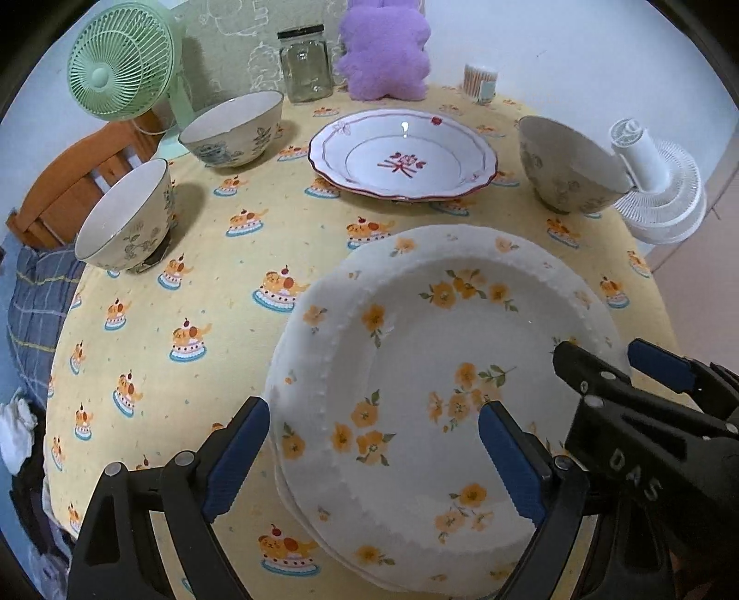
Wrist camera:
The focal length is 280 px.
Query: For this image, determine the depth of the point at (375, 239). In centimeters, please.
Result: 21 centimeters or so.
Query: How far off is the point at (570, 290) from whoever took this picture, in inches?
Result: 6 inches, roughly.
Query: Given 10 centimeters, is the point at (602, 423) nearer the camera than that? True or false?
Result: True
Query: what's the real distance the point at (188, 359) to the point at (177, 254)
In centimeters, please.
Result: About 11 centimeters, straight-line.
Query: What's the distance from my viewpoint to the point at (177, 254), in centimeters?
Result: 22 centimeters or so.
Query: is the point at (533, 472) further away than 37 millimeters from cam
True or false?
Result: True
